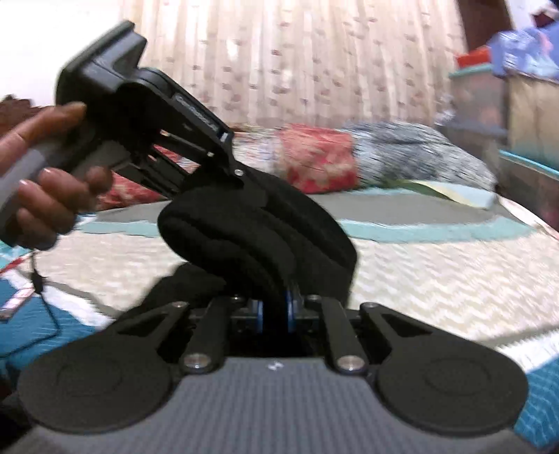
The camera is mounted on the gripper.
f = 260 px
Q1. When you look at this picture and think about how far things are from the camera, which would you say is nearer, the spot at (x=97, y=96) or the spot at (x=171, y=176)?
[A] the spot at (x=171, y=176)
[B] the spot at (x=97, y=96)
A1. [B] the spot at (x=97, y=96)

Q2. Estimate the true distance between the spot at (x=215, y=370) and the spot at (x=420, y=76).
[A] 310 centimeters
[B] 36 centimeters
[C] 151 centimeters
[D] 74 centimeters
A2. [C] 151 centimeters

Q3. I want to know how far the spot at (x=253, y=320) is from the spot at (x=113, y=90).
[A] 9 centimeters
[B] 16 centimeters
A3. [B] 16 centimeters

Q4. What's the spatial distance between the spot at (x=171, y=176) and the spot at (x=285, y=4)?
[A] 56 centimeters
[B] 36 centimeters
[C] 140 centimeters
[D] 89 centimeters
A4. [C] 140 centimeters

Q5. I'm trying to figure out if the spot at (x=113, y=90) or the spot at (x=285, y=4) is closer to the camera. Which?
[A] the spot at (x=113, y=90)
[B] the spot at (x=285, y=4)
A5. [A] the spot at (x=113, y=90)

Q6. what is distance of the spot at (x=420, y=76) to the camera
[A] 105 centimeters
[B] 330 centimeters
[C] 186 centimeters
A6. [A] 105 centimeters

